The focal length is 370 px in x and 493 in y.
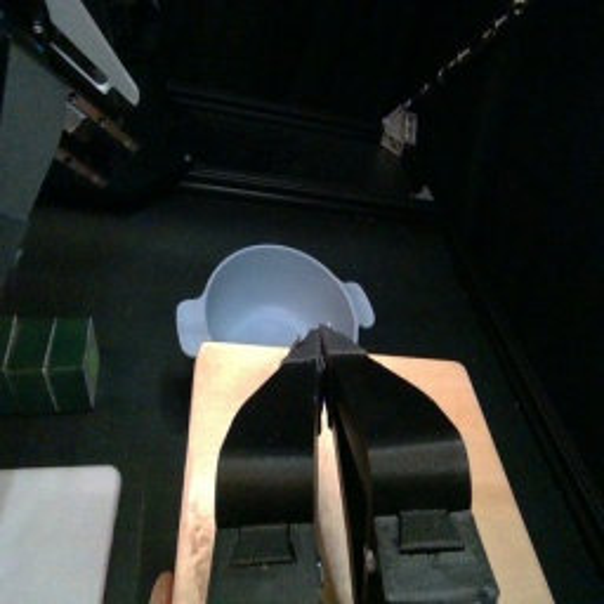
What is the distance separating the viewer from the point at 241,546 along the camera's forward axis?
70 millimetres

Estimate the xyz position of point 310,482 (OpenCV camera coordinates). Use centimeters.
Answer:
(0.2, 2.6, 7.1)

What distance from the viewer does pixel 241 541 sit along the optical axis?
0.232ft

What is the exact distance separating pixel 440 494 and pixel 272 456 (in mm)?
33

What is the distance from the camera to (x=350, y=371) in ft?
0.336

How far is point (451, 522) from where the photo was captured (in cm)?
7.1

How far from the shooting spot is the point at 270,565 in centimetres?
6.8

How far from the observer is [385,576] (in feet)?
0.217

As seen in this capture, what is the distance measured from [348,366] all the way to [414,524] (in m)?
0.040

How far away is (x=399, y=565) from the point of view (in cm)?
6.7

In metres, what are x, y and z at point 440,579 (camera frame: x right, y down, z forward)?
(0.025, 0.037, 0.065)

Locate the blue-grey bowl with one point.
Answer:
[274, 300]

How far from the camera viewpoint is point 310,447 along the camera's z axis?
7.6 cm
